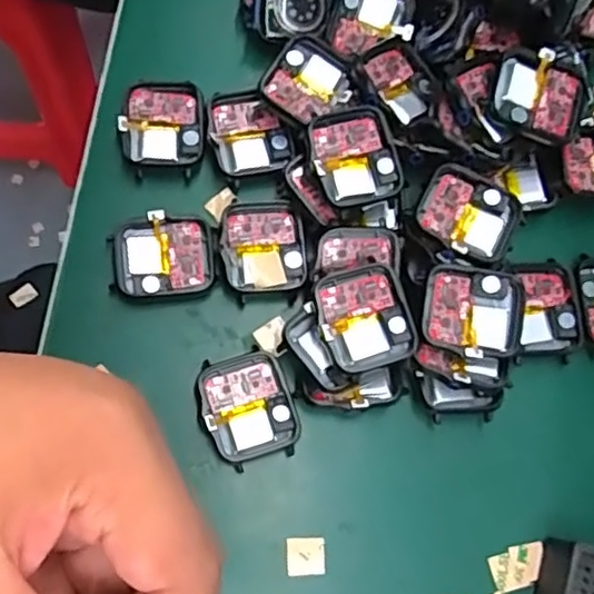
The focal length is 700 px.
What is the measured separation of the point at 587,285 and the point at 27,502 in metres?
0.268

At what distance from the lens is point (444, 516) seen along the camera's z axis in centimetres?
29.9

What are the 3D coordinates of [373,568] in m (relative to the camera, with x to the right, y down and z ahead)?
(0.032, 0.115, 0.290)

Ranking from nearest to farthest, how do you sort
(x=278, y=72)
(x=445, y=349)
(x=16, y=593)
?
(x=16, y=593)
(x=445, y=349)
(x=278, y=72)

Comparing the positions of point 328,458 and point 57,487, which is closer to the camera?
point 57,487

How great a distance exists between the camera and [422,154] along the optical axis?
328 mm

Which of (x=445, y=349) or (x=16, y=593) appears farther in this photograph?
(x=445, y=349)

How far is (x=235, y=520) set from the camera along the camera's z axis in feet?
0.939

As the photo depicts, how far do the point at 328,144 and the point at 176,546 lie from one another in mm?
201

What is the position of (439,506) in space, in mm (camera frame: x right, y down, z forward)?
(62, 91, 300)

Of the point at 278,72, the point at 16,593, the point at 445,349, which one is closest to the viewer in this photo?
the point at 16,593

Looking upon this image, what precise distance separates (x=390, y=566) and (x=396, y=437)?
2.17 inches

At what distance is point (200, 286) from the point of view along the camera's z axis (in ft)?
1.010

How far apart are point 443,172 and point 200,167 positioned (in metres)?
0.109

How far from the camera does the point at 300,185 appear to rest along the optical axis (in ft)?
1.036

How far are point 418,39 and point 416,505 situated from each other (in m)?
0.220

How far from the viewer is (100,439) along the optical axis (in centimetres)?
16.3

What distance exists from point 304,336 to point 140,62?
156mm

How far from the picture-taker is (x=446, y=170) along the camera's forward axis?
1.041 ft

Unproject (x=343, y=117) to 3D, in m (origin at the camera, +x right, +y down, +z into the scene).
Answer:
(0.020, -0.079, 0.316)

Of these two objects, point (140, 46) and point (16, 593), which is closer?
point (16, 593)

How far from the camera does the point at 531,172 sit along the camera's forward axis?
1.122ft

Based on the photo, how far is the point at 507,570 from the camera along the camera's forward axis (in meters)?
0.296
